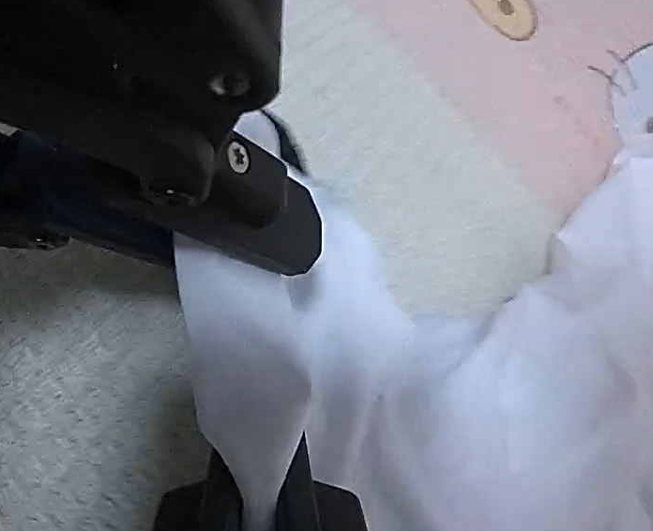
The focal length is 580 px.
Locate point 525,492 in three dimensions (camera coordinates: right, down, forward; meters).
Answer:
(0.077, 0.085, 0.199)

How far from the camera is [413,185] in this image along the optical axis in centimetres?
23.7

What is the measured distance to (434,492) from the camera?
173 millimetres

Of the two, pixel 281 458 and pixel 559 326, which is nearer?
pixel 281 458

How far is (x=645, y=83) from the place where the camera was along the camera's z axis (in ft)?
1.277

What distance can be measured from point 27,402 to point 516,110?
0.307 m

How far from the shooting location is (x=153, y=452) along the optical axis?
0.131 meters

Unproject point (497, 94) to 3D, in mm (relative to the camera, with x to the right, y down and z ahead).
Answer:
(103, -102, 324)

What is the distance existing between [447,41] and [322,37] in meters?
0.104

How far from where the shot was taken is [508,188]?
0.927ft

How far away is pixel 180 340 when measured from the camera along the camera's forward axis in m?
0.148

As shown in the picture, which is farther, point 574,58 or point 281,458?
point 574,58

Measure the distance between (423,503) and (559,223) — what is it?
191 mm

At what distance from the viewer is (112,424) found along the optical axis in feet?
0.421

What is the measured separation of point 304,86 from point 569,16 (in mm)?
276

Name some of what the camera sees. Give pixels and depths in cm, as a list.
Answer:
- white garment [509, 415]: 21.0 cm

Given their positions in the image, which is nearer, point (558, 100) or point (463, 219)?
point (463, 219)

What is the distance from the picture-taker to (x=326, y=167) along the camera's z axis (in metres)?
0.210
